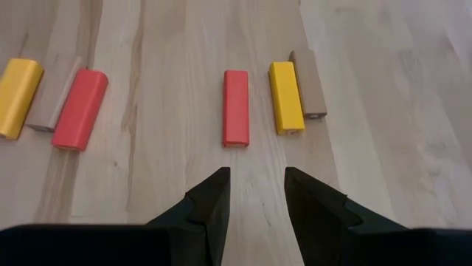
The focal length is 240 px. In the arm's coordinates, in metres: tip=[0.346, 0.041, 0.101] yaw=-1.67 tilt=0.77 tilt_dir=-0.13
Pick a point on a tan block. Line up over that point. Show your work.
Tan block: pixel (310, 83)
Where the gripper would land: (245, 204)
Offset right in the image ≈ 0.066 m
Offset up in the image ≈ 0.116 m
Image right, in the arm's axes = (cos(yaw), sin(yaw)) = (cos(-1.67), sin(-1.67)) = (-0.099, -0.995)
Image up, in the arm's axes = (-sin(yaw), cos(yaw)) = (0.995, -0.099)
Move = offset right × image right + offset up × image up = 0.066 × (-0.099, -0.995) + 0.116 × (0.995, -0.099) = (0.109, -0.077) m
Goal = tip + move = (0.346, 0.041) + (0.109, -0.077) = (0.455, -0.036) m
Distance to move = √(0.109² + (-0.077)²) = 0.133 m
Already lined up (within 0.02 m)? 0.133 ≥ 0.02, so no
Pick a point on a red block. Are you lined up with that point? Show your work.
Red block: pixel (236, 117)
Where the gripper would land: (245, 204)
Offset right in the image ≈ -0.009 m
Offset up in the image ≈ 0.076 m
Image right, in the arm's axes = (cos(yaw), sin(yaw)) = (cos(-1.67), sin(-1.67)) = (-0.099, -0.995)
Image up, in the arm's axes = (-sin(yaw), cos(yaw)) = (0.995, -0.099)
Move = offset right × image right + offset up × image up = -0.009 × (-0.099, -0.995) + 0.076 × (0.995, -0.099) = (0.077, 0.001) m
Goal = tip + move = (0.346, 0.041) + (0.077, 0.001) = (0.423, 0.042) m
Distance to move = √(0.077² + 0.001²) = 0.077 m
Lined up (within 0.02 m)? 0.077 ≥ 0.02, so no
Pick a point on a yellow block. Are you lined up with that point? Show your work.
Yellow block: pixel (285, 96)
Where the gripper would land: (245, 204)
Offset right in the image ≈ 0.038 m
Offset up in the image ≈ 0.100 m
Image right, in the arm's axes = (cos(yaw), sin(yaw)) = (cos(-1.67), sin(-1.67)) = (-0.099, -0.995)
Image up, in the arm's axes = (-sin(yaw), cos(yaw)) = (0.995, -0.099)
Move = offset right × image right + offset up × image up = 0.038 × (-0.099, -0.995) + 0.100 × (0.995, -0.099) = (0.096, -0.048) m
Goal = tip + move = (0.346, 0.041) + (0.096, -0.048) = (0.442, -0.007) m
Distance to move = √(0.096² + (-0.048)²) = 0.107 m
Lined up (within 0.02 m)? 0.107 ≥ 0.02, so no
